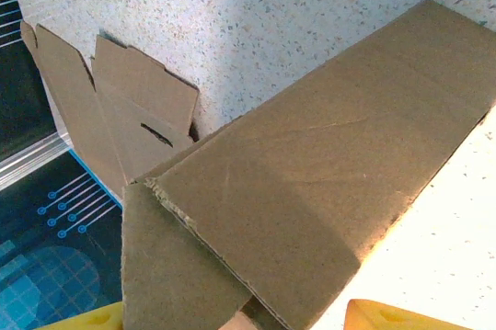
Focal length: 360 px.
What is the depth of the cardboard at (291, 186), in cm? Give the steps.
True size ~ 5.1 cm
Edges: (223, 129), (370, 252)
Size in pixels = sqrt((370 - 223)**2 + (252 - 129)**2) = 192 px
Depth = focal length * true size / size in pixels = 360 * 5.1 / 192 = 9.6 cm
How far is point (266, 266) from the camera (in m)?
0.082
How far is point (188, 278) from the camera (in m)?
0.080
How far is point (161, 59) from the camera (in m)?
0.345
